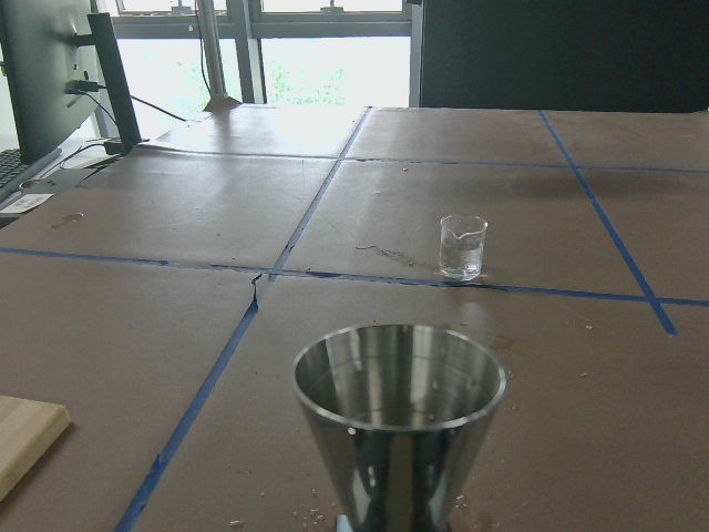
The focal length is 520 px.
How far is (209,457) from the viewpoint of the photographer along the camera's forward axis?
0.362m

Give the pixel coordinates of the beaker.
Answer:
(462, 245)

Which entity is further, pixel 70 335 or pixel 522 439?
pixel 70 335

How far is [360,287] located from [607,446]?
0.907ft

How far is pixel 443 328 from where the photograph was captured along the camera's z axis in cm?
48.8

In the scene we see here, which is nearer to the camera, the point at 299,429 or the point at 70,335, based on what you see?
the point at 299,429

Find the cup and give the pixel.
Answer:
[399, 421]

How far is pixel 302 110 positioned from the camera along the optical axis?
123.6cm

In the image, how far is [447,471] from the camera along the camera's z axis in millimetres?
199

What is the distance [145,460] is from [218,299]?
0.663 ft

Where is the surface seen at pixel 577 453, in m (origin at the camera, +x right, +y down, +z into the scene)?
(0.156, 0.130, 0.360)

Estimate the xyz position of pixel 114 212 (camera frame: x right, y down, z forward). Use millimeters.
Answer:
(-342, -81, 733)

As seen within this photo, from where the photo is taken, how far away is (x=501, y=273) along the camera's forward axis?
0.573m

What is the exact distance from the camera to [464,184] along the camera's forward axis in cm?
80.7

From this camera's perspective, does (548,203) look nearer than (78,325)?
No

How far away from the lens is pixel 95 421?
392mm

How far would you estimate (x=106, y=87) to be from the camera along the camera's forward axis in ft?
3.295

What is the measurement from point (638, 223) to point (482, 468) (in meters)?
0.473

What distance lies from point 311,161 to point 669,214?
560 mm
